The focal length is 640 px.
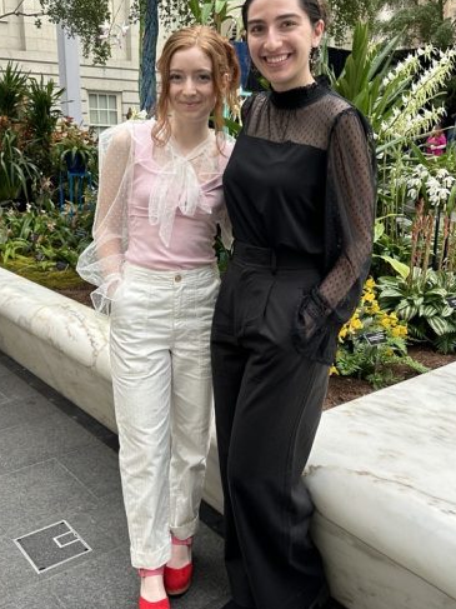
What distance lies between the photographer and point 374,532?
1656 millimetres

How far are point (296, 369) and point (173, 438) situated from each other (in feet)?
2.08

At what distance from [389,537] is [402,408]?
0.81 m

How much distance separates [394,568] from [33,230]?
4.67 meters

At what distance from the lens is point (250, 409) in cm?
170

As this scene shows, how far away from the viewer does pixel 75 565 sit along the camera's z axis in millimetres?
2235

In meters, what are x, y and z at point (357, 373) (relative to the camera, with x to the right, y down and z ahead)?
(0.59, 0.31, 2.87)

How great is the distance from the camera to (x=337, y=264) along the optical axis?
1579mm

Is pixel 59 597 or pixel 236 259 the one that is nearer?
pixel 236 259

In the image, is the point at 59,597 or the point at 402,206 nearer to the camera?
the point at 59,597

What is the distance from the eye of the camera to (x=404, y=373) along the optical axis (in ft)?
9.56

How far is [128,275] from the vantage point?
74.7 inches

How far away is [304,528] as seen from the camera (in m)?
1.82

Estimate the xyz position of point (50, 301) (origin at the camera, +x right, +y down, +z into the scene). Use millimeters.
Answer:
(-1016, -15, 3661)

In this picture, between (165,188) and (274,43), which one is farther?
(165,188)

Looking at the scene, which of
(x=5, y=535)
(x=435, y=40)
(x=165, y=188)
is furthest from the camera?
(x=435, y=40)

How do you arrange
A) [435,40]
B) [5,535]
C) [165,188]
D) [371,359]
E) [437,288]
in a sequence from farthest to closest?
1. [435,40]
2. [437,288]
3. [371,359]
4. [5,535]
5. [165,188]

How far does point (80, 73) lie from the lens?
19688mm

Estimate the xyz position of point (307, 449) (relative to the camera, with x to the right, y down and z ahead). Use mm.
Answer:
(223, 404, 1779)

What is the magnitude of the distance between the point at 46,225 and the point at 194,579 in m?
3.99

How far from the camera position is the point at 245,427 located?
67.6 inches

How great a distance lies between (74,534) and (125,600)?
42 cm

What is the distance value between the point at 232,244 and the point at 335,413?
2.52 feet
